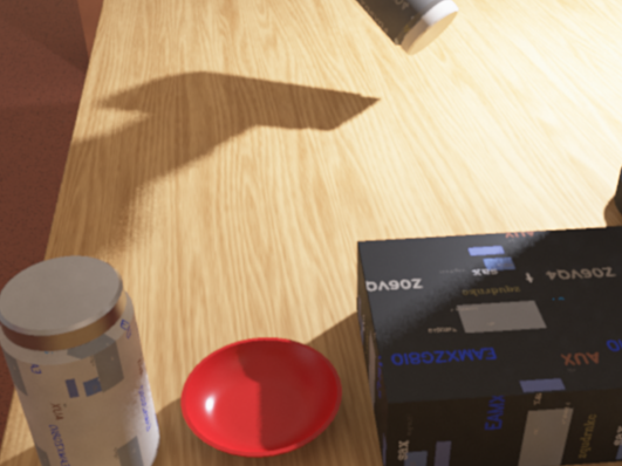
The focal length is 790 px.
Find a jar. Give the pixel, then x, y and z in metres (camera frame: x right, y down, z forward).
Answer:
[80,374], at (-0.123, 0.075, 0.421)

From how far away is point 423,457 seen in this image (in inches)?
18.88

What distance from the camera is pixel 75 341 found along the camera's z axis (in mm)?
413

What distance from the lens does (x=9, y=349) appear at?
0.42 metres

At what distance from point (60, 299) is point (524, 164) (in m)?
0.52

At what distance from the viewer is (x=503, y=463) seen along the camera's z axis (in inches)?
19.19

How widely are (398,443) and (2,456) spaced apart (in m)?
0.26

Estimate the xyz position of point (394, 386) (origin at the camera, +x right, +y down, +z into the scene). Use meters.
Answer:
(0.048, 0.090, 0.460)

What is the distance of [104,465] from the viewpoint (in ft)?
1.52

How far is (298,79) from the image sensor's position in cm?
98.7

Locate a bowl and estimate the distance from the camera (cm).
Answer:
[261, 397], 54.2 cm

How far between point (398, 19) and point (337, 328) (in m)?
0.39

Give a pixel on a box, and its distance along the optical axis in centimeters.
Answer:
(544, 353), 48.0 centimeters

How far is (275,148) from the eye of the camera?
841mm

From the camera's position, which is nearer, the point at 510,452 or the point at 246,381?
the point at 510,452

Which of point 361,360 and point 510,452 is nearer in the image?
point 510,452

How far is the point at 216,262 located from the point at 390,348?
0.770 feet

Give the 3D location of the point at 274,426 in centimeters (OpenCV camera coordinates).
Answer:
(-2.4, 12.7, 52.1)

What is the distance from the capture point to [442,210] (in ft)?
2.41
